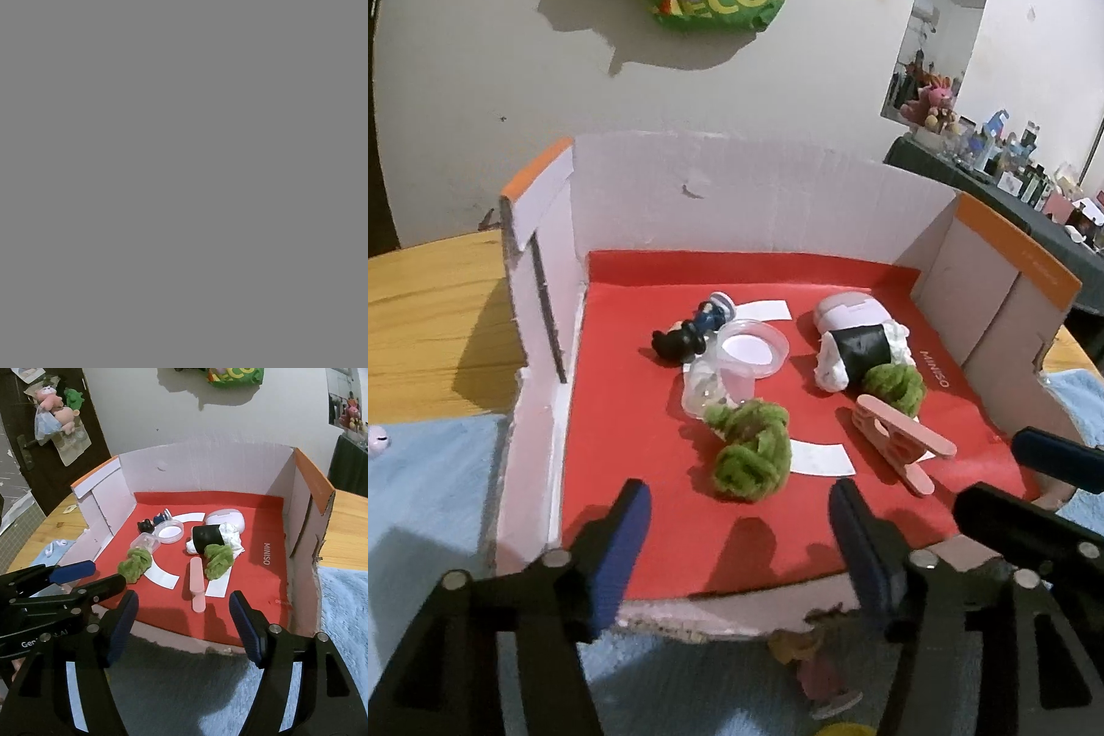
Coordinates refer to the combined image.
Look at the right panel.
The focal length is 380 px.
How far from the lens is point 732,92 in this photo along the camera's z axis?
3.030 feet

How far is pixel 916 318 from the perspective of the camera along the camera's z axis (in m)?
0.276

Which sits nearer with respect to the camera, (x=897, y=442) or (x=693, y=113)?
(x=897, y=442)

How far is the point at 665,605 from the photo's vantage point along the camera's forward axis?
0.114 m

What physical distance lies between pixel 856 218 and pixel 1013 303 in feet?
0.415

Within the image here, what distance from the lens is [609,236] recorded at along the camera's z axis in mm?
222

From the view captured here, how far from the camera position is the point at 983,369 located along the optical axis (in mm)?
228

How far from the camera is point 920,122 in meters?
1.005

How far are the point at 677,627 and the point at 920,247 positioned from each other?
297mm

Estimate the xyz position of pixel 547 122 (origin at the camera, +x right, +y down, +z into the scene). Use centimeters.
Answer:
(-57.5, -76.7, 86.1)

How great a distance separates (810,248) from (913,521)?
194 millimetres

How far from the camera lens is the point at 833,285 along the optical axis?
0.281 m

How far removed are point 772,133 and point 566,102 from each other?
65.8cm

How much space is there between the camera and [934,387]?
0.737 feet

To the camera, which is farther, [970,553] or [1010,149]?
[1010,149]

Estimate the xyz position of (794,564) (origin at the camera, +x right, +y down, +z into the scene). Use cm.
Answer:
(2.3, 7.9, 13.6)

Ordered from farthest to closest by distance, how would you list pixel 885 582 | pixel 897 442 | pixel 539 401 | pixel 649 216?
1. pixel 649 216
2. pixel 897 442
3. pixel 539 401
4. pixel 885 582
